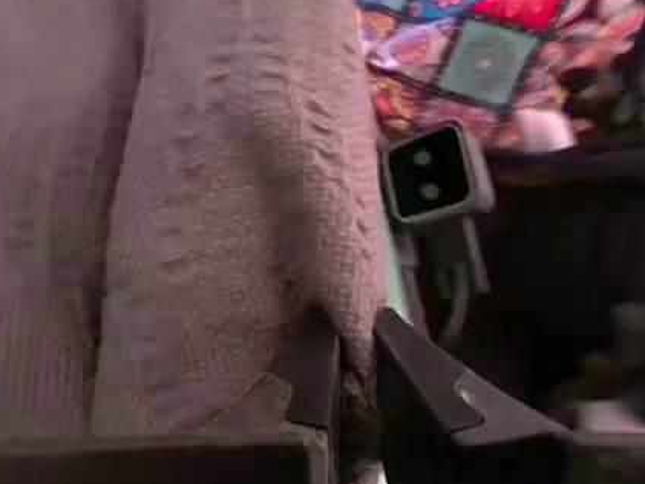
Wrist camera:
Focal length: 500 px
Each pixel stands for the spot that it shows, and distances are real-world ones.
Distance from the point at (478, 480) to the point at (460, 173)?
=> 24 cm
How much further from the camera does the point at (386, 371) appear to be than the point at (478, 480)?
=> 3 cm
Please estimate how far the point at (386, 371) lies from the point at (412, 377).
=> 1 cm
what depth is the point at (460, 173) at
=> 27 cm
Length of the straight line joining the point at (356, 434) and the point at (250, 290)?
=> 3 cm
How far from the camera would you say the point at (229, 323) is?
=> 10 cm
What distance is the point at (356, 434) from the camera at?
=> 9 cm
